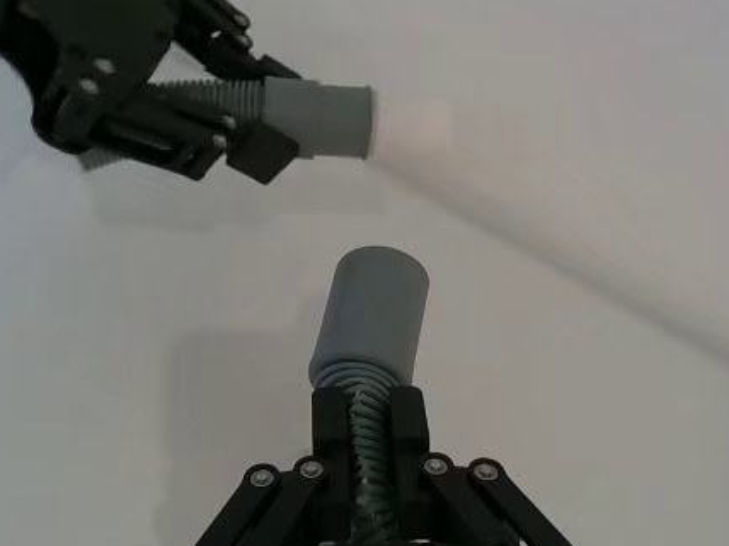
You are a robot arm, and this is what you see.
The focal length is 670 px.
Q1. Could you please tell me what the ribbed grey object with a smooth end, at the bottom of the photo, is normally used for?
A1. Carrying air or fluid

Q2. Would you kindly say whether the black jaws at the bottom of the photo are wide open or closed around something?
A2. Closed around something

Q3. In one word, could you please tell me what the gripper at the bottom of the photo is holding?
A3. Hose

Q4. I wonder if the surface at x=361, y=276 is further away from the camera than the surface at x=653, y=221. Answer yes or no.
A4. No

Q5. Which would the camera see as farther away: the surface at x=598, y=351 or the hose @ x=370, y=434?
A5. surface at x=598, y=351

